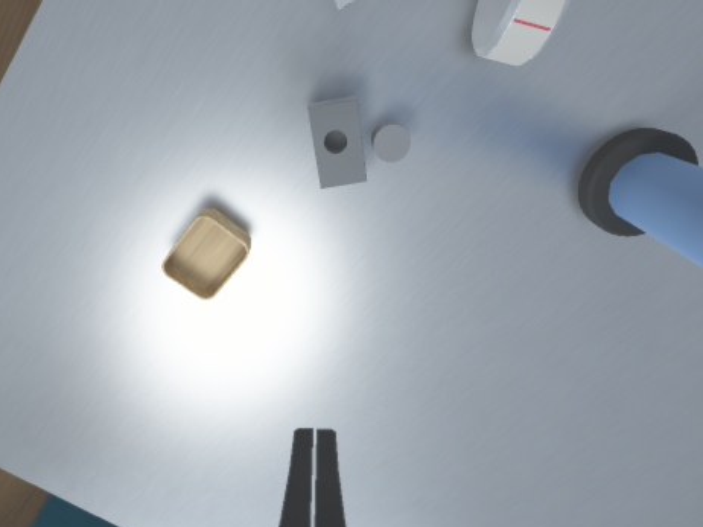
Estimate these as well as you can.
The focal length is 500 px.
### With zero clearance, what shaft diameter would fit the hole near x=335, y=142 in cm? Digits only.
1.8

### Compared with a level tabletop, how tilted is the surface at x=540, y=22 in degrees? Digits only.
24

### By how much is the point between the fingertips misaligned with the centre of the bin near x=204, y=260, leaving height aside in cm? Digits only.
13.6

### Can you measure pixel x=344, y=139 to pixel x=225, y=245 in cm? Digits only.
14.5

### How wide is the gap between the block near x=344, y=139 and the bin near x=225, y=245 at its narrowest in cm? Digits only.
8.3

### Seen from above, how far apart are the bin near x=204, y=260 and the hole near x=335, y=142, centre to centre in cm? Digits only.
15.5

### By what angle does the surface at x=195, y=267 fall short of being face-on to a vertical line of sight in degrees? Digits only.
1

